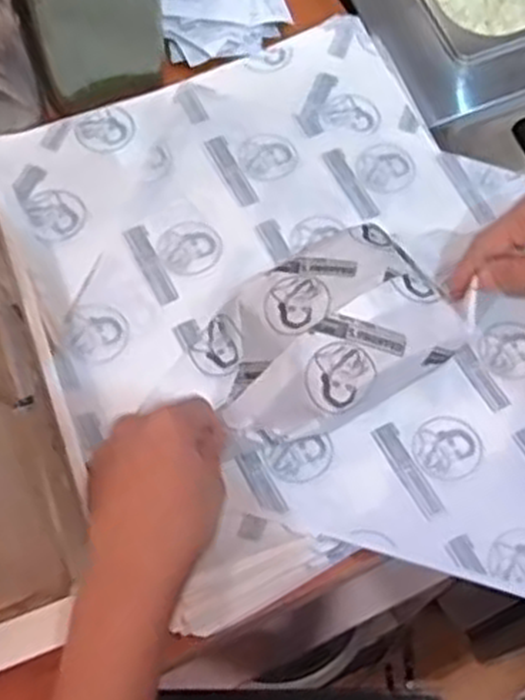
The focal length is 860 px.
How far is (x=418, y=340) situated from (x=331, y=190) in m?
0.151

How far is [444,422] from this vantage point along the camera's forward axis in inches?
20.75

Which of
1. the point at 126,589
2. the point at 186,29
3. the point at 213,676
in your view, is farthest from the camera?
the point at 213,676

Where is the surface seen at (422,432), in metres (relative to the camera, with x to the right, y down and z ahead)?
(0.099, 0.050, 0.523)

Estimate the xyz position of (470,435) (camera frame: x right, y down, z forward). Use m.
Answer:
(0.127, 0.052, 0.522)

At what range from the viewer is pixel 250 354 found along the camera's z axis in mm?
529

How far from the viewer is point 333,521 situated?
0.495 m

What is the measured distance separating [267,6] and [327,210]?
0.602ft

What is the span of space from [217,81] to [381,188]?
0.492 ft

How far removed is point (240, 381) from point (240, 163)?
0.561ft

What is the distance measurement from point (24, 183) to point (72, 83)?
0.085 meters

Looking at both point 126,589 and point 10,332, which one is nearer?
point 126,589

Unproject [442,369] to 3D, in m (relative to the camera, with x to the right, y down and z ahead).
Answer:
(0.116, 0.012, 0.545)

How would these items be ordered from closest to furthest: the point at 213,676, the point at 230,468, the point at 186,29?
the point at 230,468
the point at 186,29
the point at 213,676

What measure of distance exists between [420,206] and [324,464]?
202 mm

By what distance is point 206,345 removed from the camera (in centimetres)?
54.9

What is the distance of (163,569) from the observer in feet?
1.300

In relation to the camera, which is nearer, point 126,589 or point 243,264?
point 126,589

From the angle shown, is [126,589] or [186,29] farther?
[186,29]

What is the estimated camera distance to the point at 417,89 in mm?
681

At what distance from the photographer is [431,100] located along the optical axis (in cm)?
67.8

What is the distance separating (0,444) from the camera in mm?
486

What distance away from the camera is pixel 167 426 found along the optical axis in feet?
1.399
